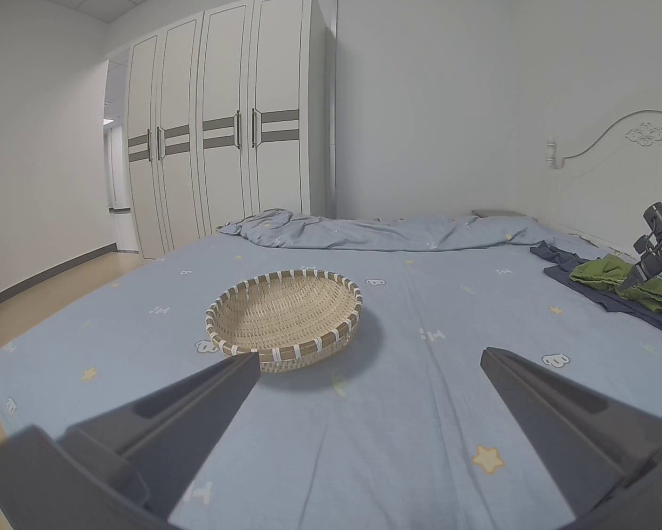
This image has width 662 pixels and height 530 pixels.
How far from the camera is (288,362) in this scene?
0.303 metres

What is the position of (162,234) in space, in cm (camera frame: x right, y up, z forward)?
(-133.4, 20.6, 173.8)

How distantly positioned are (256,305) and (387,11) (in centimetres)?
227.7

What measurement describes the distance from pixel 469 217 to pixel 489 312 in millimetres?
730

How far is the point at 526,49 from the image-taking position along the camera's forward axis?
1026 mm

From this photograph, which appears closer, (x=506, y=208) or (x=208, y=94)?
(x=208, y=94)

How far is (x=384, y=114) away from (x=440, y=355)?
1.808 metres

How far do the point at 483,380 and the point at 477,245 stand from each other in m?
0.705

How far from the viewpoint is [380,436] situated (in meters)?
0.256

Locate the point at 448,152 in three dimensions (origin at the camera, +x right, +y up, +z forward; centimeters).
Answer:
(89.9, 86.3, 161.2)

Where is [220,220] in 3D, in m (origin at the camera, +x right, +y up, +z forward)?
(-0.764, 0.287, 1.604)

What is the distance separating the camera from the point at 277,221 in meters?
1.151

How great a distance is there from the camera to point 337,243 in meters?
0.937

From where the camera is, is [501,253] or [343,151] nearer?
[501,253]

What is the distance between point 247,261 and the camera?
2.777 feet

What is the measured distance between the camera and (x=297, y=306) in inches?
21.03

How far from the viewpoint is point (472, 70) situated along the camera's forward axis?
1.330 meters

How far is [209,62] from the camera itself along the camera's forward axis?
1.214 meters

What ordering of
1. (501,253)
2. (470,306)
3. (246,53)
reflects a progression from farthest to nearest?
(246,53) > (501,253) > (470,306)

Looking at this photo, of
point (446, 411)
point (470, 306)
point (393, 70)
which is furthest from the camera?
point (393, 70)

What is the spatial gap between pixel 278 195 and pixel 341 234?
0.690m

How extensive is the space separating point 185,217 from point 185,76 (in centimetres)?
98.8

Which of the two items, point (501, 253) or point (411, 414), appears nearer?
point (411, 414)
